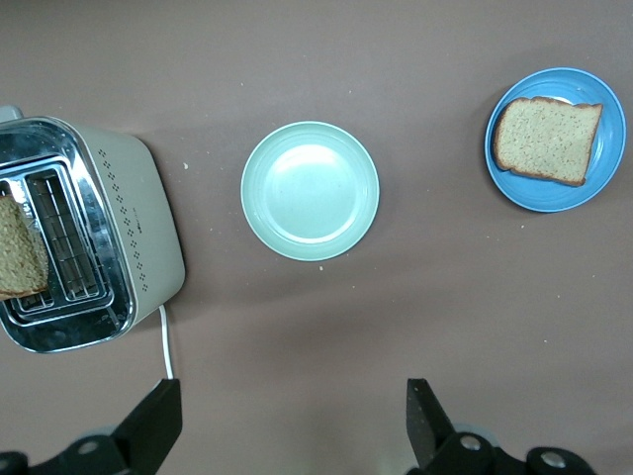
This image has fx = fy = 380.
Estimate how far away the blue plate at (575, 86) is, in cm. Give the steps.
Real span: about 20.0 cm
Opposite edges: (555, 68), (555, 211)
Span in pixels = 211 - 68 = 143 px
Depth = focal length * real span / span in pixels = 380 * 20.0 / 143 = 53.1 cm
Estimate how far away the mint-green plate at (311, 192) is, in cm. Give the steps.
Real span: about 19.9 cm
Opposite edges: (310, 122), (310, 260)
Span in pixels = 260 - 122 = 138 px
Depth = focal length * real span / span in pixels = 380 * 19.9 / 138 = 54.8 cm
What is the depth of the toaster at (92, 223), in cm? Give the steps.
Real span: about 24.1 cm
Opposite edges: (92, 128), (92, 343)
Span in pixels = 343 - 128 = 215 px
Depth = focal length * real span / span in pixels = 380 * 24.1 / 215 = 42.6 cm
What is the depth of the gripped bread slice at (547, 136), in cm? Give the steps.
Real span: about 13.9 cm
Opposite edges: (497, 126), (592, 146)
Span in pixels = sqrt((592 - 497)^2 + (146 - 126)^2) = 97 px
Depth = focal length * real span / span in pixels = 380 * 13.9 / 97 = 54.5 cm
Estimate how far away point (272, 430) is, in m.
0.637
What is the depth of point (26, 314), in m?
0.415
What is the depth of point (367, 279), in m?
0.595
